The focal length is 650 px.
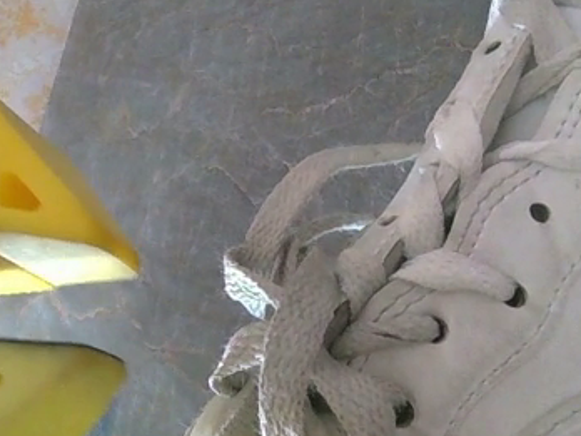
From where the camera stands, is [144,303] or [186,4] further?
[186,4]

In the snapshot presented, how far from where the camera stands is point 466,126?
112 mm

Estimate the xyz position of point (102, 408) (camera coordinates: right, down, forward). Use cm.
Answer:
(-2.6, 2.6, 8.9)

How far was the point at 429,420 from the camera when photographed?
0.09 meters

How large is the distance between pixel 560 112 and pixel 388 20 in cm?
16.1

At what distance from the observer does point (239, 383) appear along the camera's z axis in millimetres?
102

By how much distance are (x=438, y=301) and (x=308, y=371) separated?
0.079ft

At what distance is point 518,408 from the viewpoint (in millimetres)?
96

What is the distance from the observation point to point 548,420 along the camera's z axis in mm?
96

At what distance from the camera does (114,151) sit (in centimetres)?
44.9

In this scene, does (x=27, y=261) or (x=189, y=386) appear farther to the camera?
(x=189, y=386)

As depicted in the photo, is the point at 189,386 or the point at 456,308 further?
the point at 189,386

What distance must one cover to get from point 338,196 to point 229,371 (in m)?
0.16

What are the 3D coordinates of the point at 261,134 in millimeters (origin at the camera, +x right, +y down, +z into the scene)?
(-14, -39, 311)

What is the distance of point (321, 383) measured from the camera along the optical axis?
9.0cm

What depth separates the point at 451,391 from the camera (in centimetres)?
9.5

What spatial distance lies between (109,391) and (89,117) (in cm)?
44.1
